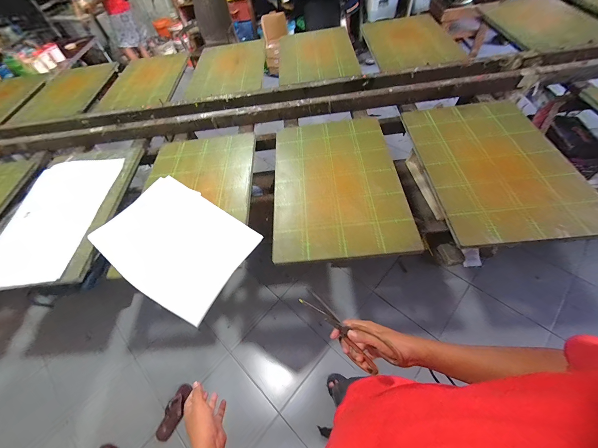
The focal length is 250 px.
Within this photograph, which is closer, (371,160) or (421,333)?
(371,160)

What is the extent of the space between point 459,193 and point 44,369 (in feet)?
7.433

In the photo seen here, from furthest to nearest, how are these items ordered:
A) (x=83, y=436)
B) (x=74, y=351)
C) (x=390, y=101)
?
(x=74, y=351) → (x=83, y=436) → (x=390, y=101)

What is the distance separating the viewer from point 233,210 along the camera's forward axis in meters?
0.803

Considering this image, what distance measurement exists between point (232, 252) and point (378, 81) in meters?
0.918

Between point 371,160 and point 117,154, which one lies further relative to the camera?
point 117,154

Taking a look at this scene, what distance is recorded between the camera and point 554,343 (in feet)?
4.228

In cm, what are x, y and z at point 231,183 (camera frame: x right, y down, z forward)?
(-23.3, -13.8, 86.9)

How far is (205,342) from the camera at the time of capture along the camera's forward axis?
4.730 feet

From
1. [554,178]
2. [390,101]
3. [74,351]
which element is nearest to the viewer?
[554,178]

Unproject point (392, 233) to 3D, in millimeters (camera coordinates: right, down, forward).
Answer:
(255, 26, 693)

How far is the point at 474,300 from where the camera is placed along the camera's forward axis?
1.428 m

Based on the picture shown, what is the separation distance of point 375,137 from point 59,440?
210.4 centimetres

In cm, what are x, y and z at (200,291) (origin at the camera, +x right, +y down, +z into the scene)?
(-28.1, 19.3, 72.6)

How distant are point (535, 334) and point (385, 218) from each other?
1.281 meters

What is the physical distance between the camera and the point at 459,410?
252 millimetres

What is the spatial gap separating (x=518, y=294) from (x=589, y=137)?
82.8cm

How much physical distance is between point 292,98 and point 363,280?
106.4cm

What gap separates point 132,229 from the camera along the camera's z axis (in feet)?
2.670

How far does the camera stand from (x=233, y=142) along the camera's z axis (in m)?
0.991

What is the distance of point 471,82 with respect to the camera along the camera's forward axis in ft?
3.287

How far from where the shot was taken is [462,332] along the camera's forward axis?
1.346 m

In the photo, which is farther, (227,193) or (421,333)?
(421,333)
